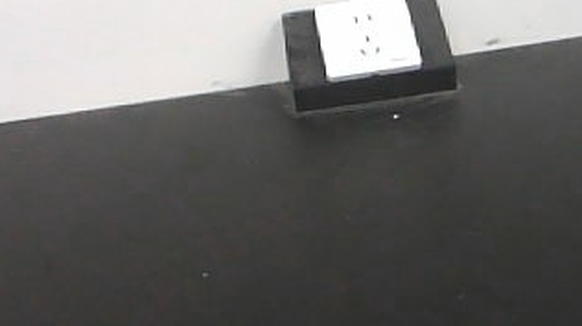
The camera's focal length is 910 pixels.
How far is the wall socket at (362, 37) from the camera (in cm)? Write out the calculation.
Actual size: about 8.7 cm
Endpoints: (320, 44), (415, 30)
Size in the image = sqrt((415 - 320)^2 + (44 - 30)^2) = 96 px
Distance = focal length * actual size / size in the image = 910 * 8.7 / 96 = 82.5 cm
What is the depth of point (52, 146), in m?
0.826
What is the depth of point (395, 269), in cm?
56.7
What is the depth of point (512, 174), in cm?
65.7
